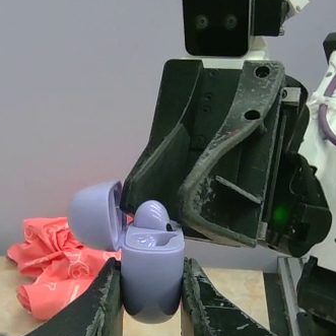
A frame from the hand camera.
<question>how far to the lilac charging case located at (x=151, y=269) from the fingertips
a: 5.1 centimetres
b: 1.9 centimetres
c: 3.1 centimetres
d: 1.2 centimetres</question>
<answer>c</answer>
